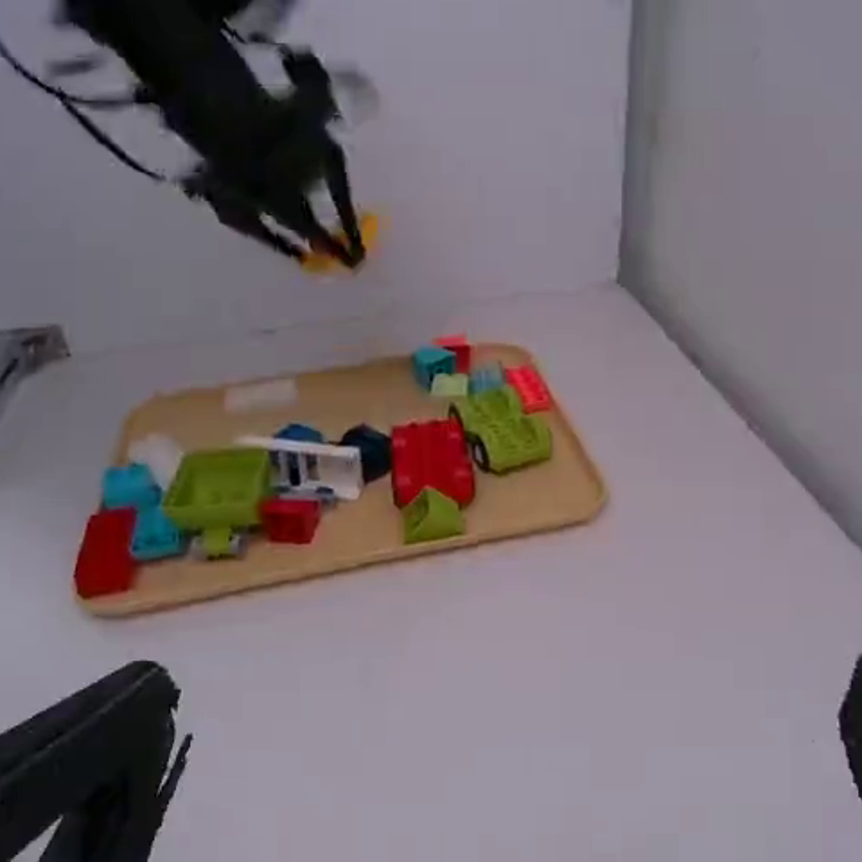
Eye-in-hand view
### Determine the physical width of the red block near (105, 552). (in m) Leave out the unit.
0.035

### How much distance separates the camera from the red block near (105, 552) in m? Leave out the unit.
0.479

